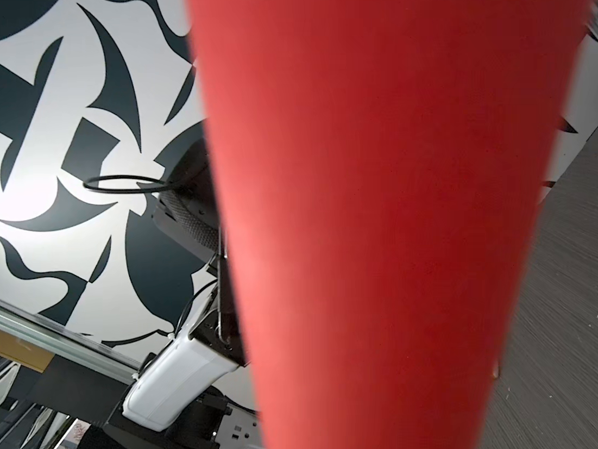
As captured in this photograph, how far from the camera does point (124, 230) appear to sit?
724 millimetres

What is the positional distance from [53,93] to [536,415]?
2.787ft

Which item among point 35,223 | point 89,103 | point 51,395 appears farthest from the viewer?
point 51,395

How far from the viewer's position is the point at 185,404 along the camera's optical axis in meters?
0.404

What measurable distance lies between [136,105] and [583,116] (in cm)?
79.6

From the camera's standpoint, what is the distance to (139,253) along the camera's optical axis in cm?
73.4

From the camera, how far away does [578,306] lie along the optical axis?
1.467 feet

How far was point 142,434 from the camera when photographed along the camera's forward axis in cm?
41.9

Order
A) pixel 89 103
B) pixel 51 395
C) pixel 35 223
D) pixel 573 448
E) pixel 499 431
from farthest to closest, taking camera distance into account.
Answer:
pixel 51 395, pixel 35 223, pixel 89 103, pixel 499 431, pixel 573 448

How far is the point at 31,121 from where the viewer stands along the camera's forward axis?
2.235ft

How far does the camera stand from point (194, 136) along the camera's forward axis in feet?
2.224

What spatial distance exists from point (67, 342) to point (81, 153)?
0.341 meters

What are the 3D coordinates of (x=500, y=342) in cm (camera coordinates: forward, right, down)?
(5.2, 3.2, 1.8)

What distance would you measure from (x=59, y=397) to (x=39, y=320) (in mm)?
175

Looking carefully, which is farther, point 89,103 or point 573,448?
point 89,103

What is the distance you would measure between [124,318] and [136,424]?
378mm

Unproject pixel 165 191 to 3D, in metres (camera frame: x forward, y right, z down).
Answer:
(0.262, -0.084, -0.019)

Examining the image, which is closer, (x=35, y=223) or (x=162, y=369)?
(x=162, y=369)

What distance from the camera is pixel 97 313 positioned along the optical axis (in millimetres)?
768

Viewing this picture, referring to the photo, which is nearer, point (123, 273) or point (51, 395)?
point (123, 273)

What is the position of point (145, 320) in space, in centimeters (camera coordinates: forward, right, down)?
(76.8, -29.4, 18.1)

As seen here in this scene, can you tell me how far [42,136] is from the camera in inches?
27.04

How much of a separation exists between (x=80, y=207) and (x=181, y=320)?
248mm
